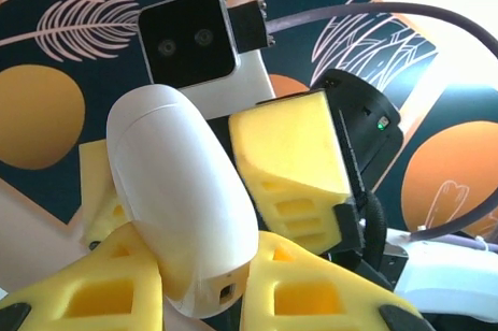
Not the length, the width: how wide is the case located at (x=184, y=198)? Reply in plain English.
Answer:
The case located at (x=184, y=198) is approximately 0.02 m in width.
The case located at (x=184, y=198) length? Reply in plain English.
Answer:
Physically, the case located at (x=184, y=198) is about 0.05 m in length.
